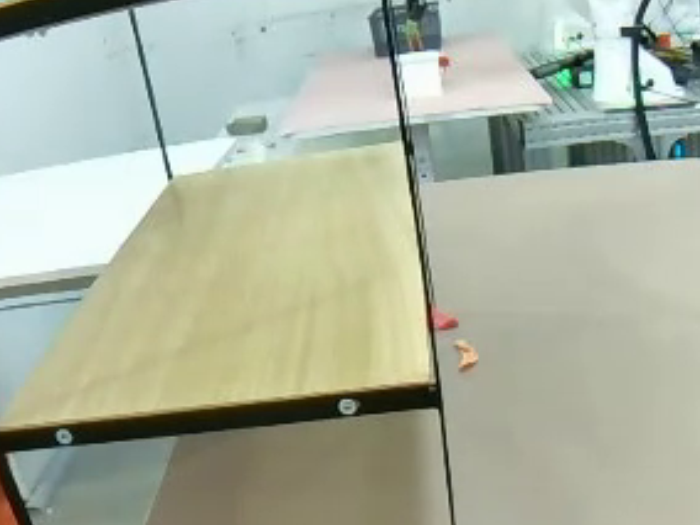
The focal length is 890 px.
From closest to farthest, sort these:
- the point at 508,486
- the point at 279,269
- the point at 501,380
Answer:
the point at 279,269
the point at 508,486
the point at 501,380

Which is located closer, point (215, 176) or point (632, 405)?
point (632, 405)

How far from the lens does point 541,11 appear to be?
10.773 feet

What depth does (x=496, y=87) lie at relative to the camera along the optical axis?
203.4 cm

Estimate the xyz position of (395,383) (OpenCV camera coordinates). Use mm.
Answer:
(19, 49, 364)

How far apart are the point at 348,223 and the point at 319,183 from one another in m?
0.09

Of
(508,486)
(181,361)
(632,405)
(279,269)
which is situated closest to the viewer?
(181,361)

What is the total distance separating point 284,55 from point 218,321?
10.498ft

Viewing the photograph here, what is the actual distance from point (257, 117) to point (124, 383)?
8.070 ft

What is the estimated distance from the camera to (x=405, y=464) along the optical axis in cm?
58.6

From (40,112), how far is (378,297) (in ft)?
7.70

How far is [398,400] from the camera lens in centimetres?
36.3

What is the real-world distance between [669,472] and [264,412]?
30.2 centimetres

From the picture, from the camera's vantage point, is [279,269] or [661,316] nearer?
[279,269]

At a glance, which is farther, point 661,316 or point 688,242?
point 688,242

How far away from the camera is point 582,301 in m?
0.78

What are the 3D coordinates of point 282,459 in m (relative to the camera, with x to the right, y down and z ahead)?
(-0.046, 0.137, 0.611)

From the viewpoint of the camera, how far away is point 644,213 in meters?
0.96

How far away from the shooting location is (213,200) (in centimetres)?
64.3

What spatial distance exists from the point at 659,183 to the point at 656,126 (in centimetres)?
100.1

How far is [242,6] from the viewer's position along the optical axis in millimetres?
3453

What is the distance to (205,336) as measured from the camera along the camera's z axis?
16.95 inches

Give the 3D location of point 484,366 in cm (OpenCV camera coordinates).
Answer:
(10.6, 7.9, 69.2)
